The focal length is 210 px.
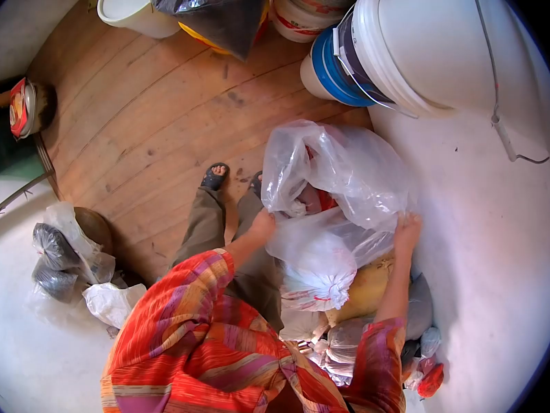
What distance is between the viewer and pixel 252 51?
2.642 ft

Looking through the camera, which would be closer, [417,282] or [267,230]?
[267,230]

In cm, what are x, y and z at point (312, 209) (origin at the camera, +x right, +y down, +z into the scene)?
(16.2, 1.2, 91.2)

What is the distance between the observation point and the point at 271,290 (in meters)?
0.56

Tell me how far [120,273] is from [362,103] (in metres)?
1.71

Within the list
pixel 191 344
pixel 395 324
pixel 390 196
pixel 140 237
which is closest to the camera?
pixel 191 344

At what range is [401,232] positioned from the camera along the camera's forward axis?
1.481 feet

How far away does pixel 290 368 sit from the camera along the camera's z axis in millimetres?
198

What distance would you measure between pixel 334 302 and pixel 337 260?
0.498 ft

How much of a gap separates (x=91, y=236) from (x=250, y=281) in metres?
1.05

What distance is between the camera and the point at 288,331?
38.90 inches

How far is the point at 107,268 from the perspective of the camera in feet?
3.03

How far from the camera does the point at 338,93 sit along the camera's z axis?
1.935 ft

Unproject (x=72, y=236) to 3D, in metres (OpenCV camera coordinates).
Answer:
(-1.085, 0.165, 0.737)

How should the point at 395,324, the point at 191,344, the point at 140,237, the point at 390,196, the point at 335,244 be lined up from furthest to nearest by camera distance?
the point at 140,237 > the point at 335,244 > the point at 390,196 > the point at 395,324 > the point at 191,344

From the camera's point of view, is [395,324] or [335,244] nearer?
[395,324]

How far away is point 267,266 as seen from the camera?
646 mm

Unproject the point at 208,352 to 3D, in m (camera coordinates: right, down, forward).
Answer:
(-0.065, 0.152, 0.172)

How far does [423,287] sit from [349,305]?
472 millimetres

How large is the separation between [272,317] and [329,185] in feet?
1.42

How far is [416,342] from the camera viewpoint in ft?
2.90

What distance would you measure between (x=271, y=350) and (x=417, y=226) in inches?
18.21
